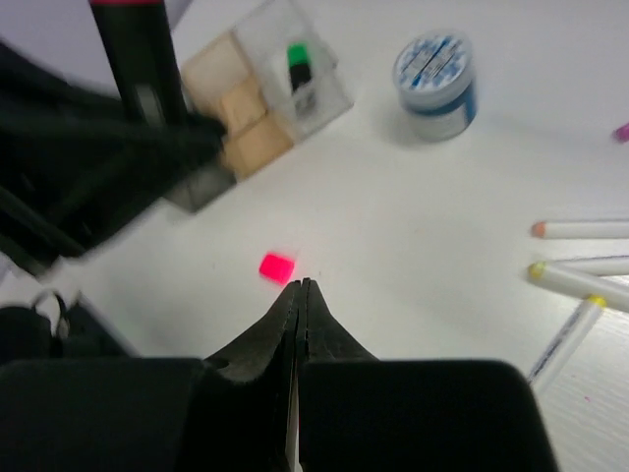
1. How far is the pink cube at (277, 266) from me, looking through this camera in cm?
roughly 40.0 centimetres
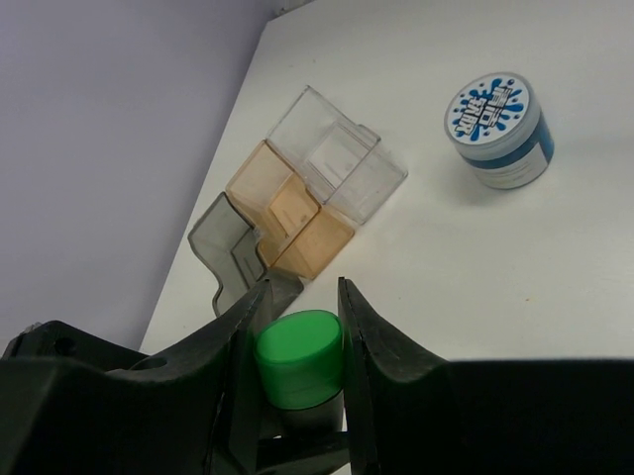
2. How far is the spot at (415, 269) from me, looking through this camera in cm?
roughly 35.3 centimetres
